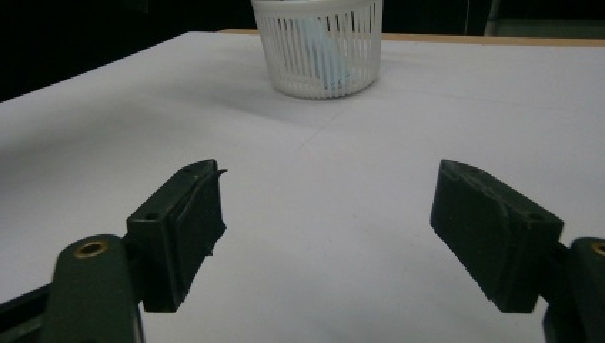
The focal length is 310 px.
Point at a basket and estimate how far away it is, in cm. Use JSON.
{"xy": [320, 33], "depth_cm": 28.1}
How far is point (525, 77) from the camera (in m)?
0.296
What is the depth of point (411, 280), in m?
0.151
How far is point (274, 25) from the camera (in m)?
0.292
